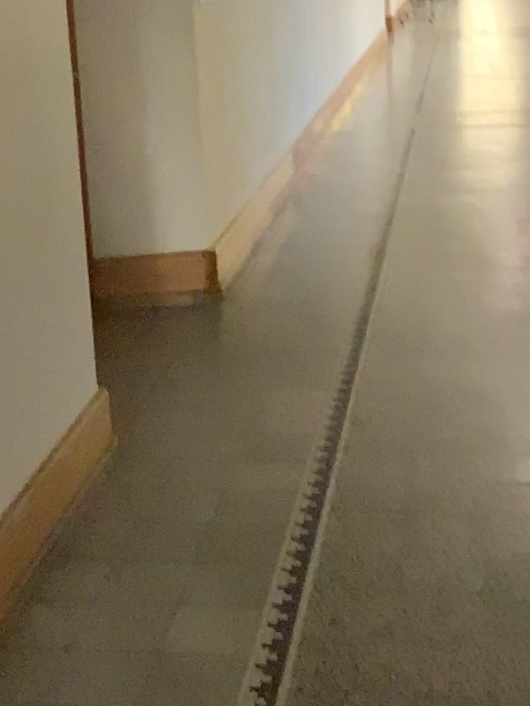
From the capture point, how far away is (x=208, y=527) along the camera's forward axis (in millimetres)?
3396

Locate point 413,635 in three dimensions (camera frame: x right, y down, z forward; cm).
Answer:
(32, 60, 287)

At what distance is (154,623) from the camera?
2957mm

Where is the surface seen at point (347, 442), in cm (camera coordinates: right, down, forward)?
(24, 26, 387)

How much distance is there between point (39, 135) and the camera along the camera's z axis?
10.6ft

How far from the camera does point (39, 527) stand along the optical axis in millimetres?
3248

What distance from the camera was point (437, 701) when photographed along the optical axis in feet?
8.66

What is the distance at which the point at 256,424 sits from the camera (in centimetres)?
405

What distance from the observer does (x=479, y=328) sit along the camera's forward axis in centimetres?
479

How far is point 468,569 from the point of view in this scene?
10.2 feet

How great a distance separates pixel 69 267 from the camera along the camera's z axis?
144 inches
